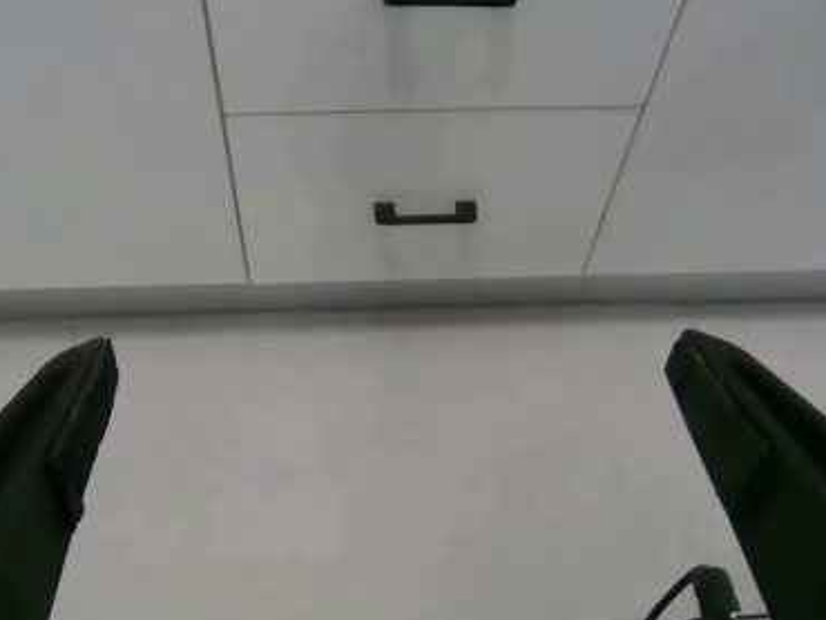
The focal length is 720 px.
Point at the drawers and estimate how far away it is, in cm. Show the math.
Pixel: (302, 195)
Opposite edges: (238, 199), (604, 193)
Span in pixels = √((604 - 238)² + (199 - 193)²) = 366 px
True span ≈ 34.3 cm
Distance = focal length × true span / span in pixels = 720 × 34.3 / 366 = 67.5 cm
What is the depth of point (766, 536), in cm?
10.1
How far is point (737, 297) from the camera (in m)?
0.885
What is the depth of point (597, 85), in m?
0.591
